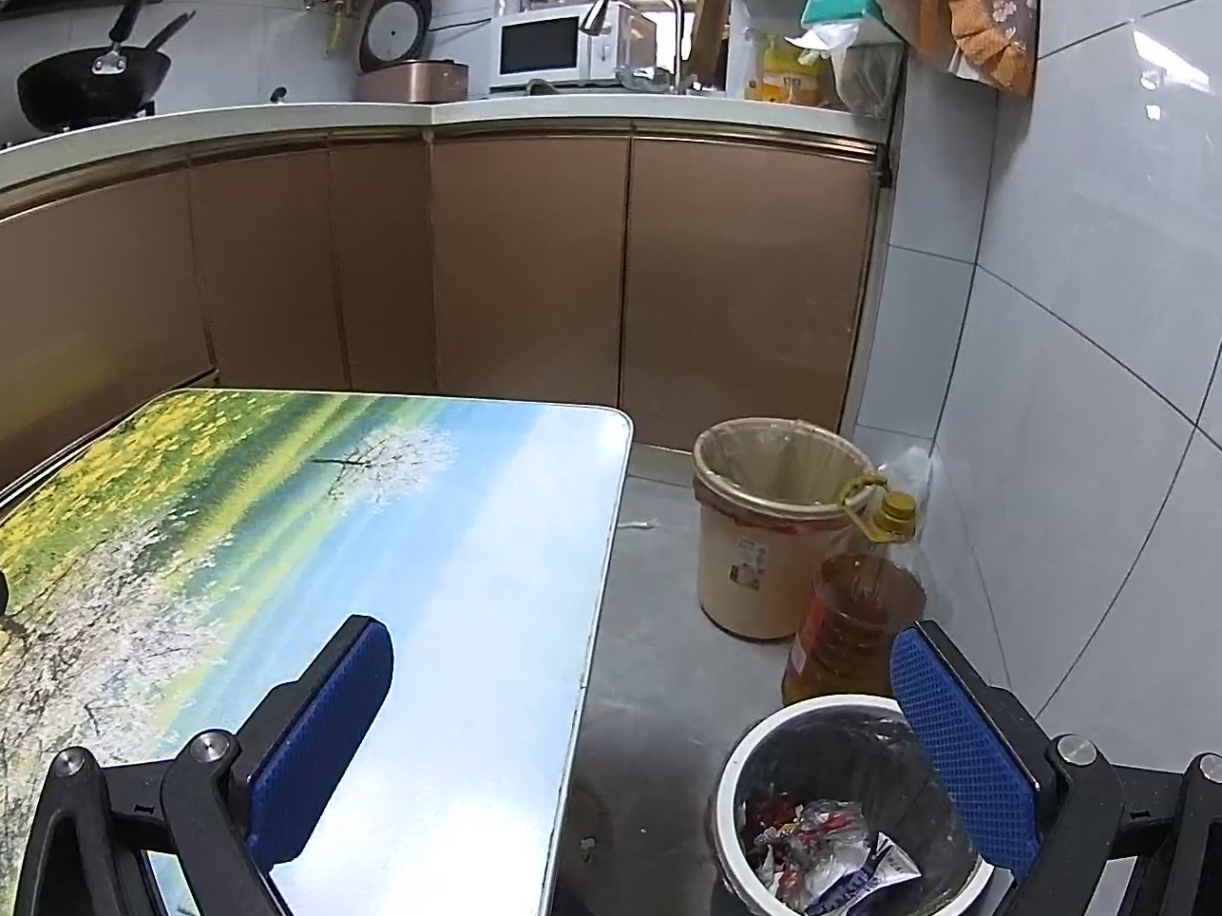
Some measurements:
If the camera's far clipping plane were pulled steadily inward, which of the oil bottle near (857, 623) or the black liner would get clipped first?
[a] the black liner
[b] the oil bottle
[b] the oil bottle

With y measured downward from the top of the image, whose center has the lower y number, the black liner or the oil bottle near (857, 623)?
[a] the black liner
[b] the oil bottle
[b] the oil bottle

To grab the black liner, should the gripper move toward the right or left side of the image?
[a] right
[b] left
[a] right

